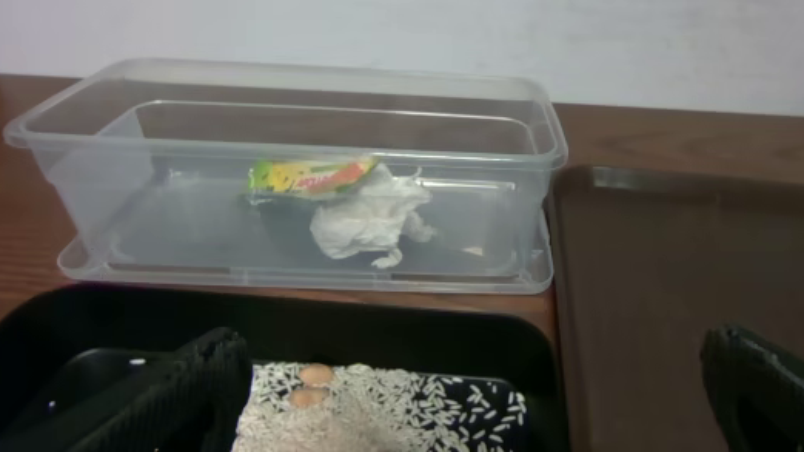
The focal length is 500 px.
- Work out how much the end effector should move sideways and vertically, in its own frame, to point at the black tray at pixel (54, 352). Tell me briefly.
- Move the gripper 0.222 metres left and 0.128 metres down.
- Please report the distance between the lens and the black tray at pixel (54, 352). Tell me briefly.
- 0.263 metres or so.
